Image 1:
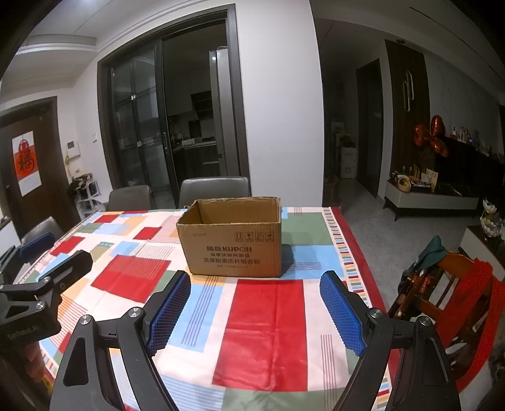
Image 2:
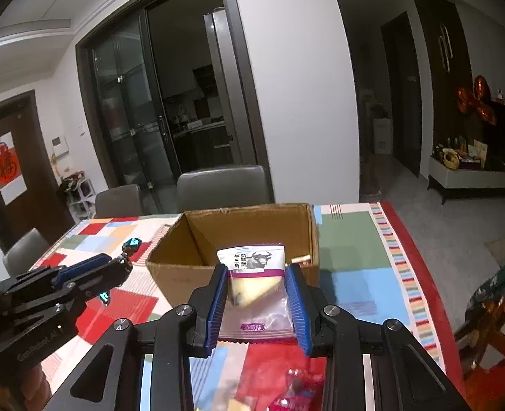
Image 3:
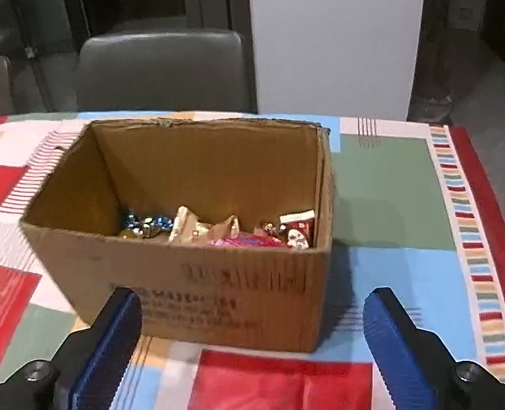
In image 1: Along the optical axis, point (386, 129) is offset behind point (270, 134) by 0.59 m.
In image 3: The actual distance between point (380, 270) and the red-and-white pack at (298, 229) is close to 0.10 m.
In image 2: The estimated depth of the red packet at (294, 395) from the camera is 0.18 m.
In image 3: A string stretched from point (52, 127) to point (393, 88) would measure 1.17 m.
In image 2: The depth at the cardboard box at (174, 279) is 0.26 m.
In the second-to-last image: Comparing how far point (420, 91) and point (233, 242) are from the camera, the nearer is point (233, 242).
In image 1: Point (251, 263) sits 0.44 m from the camera.
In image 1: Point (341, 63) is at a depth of 2.43 m.
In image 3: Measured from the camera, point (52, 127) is 0.66 m away.
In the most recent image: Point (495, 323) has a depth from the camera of 0.33 m.
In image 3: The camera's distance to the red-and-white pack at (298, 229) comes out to 0.39 m.
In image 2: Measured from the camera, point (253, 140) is 1.33 m away.
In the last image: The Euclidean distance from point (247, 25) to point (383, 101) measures 0.58 m.
